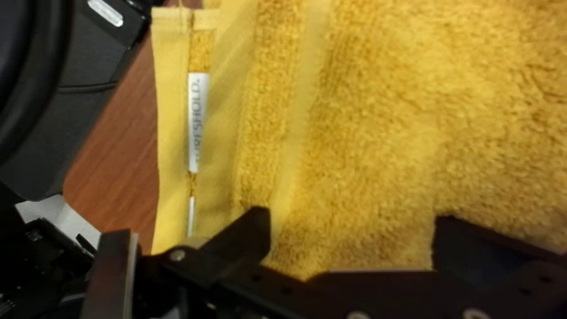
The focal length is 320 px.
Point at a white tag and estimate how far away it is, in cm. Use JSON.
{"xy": [197, 79], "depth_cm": 14.4}
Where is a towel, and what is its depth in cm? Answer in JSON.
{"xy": [402, 151], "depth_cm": 12.9}
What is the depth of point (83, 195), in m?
0.174
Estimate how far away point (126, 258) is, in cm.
9.7
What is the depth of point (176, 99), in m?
0.148
